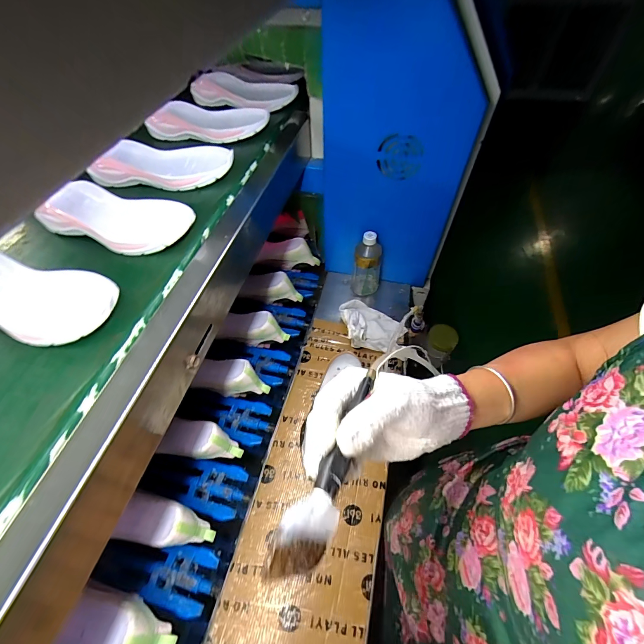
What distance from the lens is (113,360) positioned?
32.6 cm

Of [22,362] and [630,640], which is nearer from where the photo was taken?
[630,640]

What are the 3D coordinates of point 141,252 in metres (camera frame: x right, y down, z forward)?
(-0.233, -0.090, 0.413)

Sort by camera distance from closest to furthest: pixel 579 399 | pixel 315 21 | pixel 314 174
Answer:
pixel 579 399
pixel 315 21
pixel 314 174

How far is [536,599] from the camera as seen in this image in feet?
0.694

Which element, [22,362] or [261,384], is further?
[261,384]

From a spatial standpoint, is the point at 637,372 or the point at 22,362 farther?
the point at 22,362

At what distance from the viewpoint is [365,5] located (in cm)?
29.0

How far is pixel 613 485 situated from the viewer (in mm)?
184

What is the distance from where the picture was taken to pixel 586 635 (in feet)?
0.548

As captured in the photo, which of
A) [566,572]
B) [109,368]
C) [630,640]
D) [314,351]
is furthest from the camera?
[314,351]

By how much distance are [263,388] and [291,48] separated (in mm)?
641

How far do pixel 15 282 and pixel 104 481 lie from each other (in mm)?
390

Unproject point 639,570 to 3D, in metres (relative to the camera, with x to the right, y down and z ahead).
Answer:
(0.151, 0.118, 0.152)

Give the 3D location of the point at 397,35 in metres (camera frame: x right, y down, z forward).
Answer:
(0.071, -0.270, 0.302)

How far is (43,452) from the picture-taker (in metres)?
0.274

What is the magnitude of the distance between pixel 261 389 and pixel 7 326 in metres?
0.450

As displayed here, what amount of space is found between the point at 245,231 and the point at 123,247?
38.9 centimetres

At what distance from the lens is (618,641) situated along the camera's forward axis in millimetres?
152

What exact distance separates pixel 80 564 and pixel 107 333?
44.8cm

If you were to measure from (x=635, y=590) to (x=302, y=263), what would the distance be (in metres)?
0.866

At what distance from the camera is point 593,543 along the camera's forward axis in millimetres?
175

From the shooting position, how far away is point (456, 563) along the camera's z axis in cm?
35.3
